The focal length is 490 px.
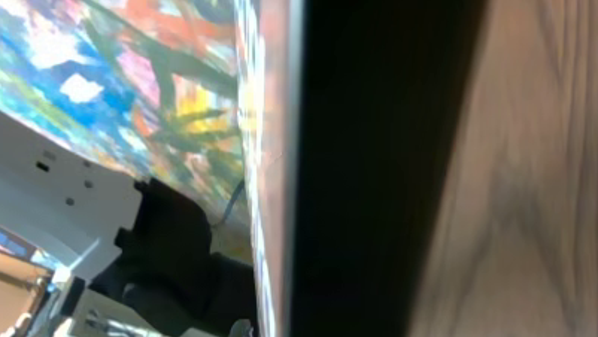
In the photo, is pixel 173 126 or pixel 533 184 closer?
pixel 533 184

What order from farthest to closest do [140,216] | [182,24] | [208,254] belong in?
1. [182,24]
2. [208,254]
3. [140,216]

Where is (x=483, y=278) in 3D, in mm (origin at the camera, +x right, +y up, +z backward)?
(101, -60, -272)

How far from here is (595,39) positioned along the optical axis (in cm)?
28.5

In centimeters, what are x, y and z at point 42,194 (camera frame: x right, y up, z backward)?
(-15.8, -1.6, -28.4)

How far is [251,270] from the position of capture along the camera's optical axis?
37.2cm

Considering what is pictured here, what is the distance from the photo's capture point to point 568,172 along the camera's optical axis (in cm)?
25.9

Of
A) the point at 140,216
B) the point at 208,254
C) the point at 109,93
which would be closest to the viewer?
the point at 140,216

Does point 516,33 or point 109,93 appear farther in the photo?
point 109,93

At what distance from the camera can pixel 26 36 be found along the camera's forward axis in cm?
110.4

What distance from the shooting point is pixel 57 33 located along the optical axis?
3.519ft

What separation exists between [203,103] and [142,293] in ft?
2.978

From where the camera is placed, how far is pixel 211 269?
13.89 inches

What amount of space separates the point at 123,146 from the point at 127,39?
52.8 cm

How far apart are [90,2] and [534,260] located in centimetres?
97.9

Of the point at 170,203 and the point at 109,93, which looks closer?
the point at 170,203

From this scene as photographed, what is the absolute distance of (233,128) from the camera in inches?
49.36

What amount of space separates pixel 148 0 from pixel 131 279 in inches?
29.57

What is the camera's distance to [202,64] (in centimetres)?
105.9

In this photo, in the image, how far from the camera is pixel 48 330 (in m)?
1.376

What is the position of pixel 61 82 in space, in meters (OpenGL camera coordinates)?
(-0.635, 0.230, -1.250)

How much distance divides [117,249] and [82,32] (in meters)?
0.902

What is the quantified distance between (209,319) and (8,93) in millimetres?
1312
